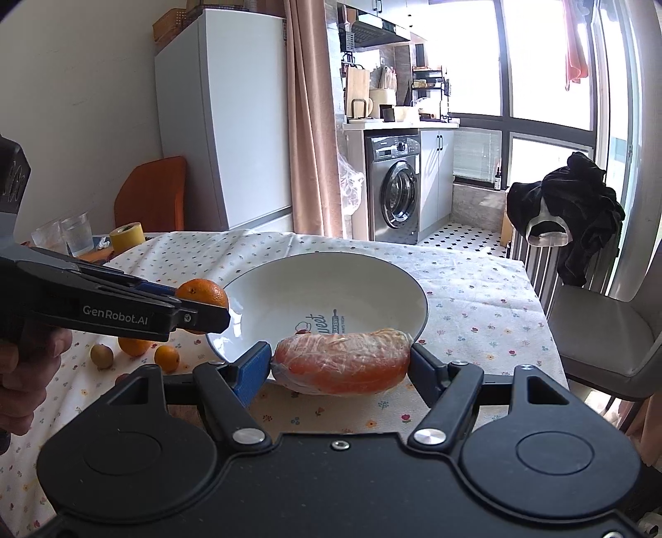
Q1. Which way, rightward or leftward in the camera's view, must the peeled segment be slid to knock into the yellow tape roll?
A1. leftward

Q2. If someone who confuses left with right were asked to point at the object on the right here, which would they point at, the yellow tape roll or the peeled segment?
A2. the yellow tape roll

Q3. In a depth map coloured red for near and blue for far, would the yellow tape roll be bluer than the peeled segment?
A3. yes

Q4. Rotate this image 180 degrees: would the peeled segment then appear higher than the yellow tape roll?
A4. yes

